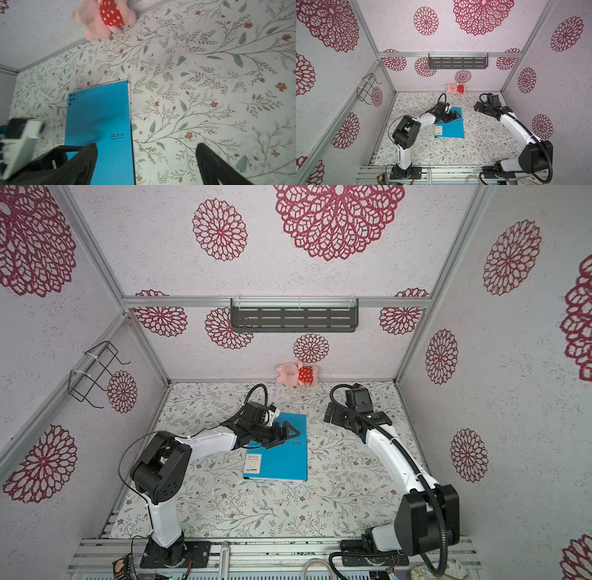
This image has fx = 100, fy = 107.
**Question:** Going 100 millimeters along the direction the fingers point: short of the files at pixel (129, 96) still? Format: JSON
**Answer:** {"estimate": true}

**Question:** State whether the files at pixel (129, 96) appears left or right of the gripper. Format: JSON
**Answer:** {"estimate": "left"}

